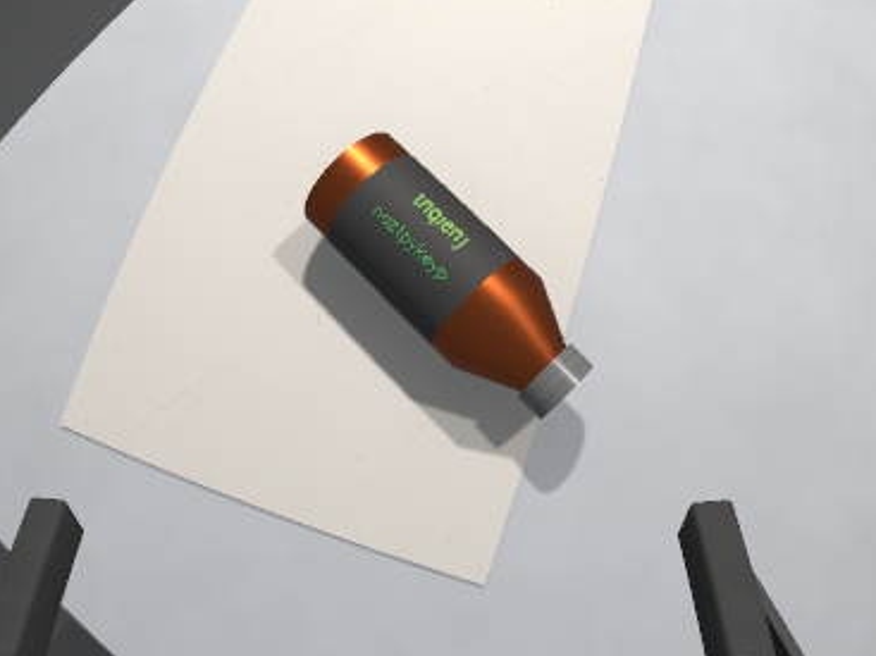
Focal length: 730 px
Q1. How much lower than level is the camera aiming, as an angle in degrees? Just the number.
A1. 77

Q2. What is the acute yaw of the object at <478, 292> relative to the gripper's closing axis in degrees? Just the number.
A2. 46

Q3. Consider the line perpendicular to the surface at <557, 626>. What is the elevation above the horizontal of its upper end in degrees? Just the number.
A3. 90

